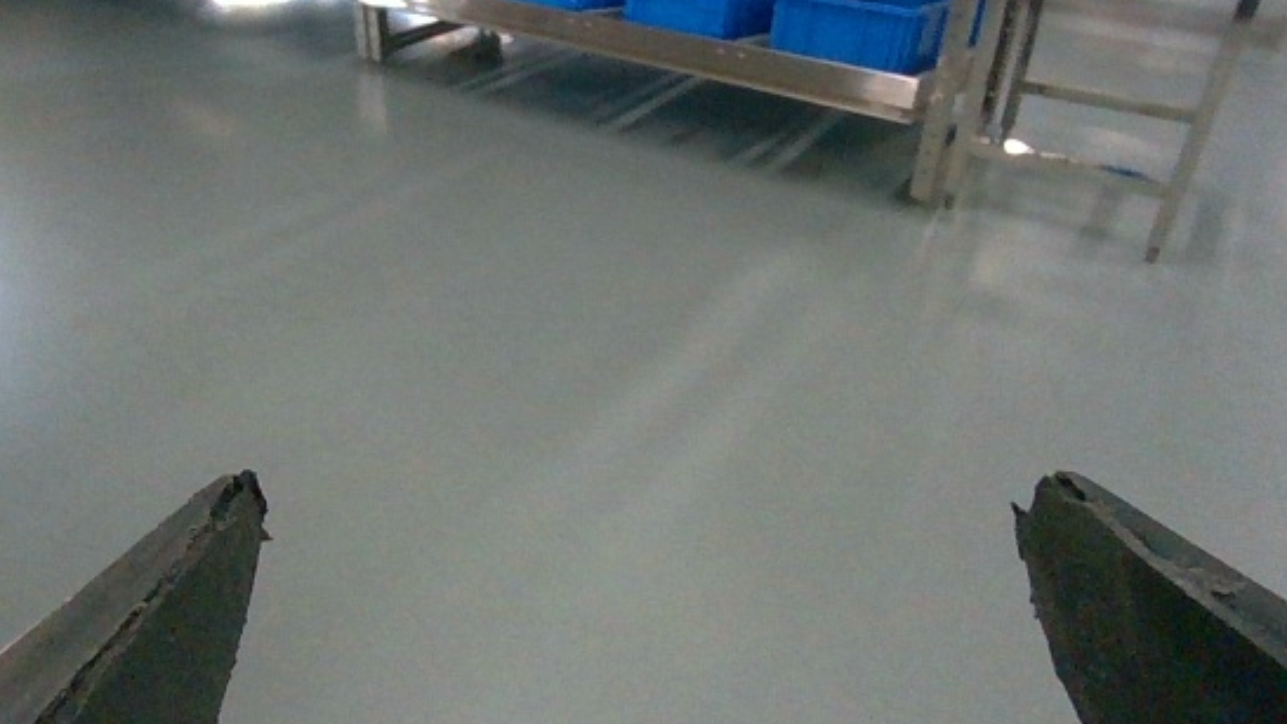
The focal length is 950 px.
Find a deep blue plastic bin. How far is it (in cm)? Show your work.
Location: (861, 20)
Edge pixels: (776, 3), (939, 32)
Span in the image = √((939 - 776)² + (32 - 3)²) = 166 px
True span ≈ 39.2 cm
Distance = focal length × true span / span in the image = 950 × 39.2 / 166 = 224.3 cm
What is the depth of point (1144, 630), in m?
0.081
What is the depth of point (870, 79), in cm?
222.8
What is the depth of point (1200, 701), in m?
0.075
